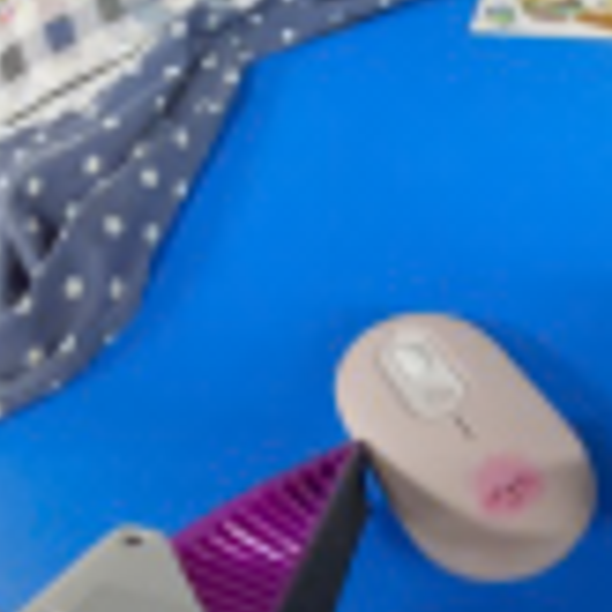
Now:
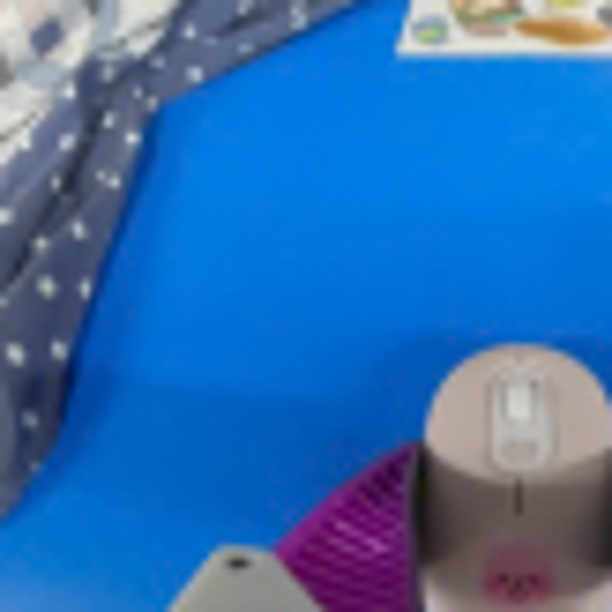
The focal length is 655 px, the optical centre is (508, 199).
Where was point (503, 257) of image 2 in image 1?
[561, 182]
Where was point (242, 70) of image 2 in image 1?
[330, 37]
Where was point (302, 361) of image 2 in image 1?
[381, 252]
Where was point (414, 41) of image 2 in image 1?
[486, 20]
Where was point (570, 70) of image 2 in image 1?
out of view
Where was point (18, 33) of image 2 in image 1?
out of view
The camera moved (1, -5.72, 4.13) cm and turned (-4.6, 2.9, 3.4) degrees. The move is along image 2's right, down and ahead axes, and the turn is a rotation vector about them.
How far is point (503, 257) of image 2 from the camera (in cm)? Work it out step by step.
Same point in image 1: (561, 182)
Lens distortion: small
With the camera's turn undone = (561, 182) rotated by (4.6, -2.9, -3.4) degrees = (525, 127)
Parallax in y = 127 - 257 = -130 px
Pixels from centre = 127 - 199 = -72 px
Depth = (focal length * move down - pixels from centre * move ahead) / parallax = (655 * (-5.72) - (-72) * 4.13) / (-130) = (-3746.6 - (-297.36)) / (-130) = -3449.24 / (-130) = 26.5 cm
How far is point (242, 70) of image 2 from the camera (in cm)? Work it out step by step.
Same point in image 1: (330, 37)
Lens distortion: too large to triangulate
Depth by eye: about 36.3 cm
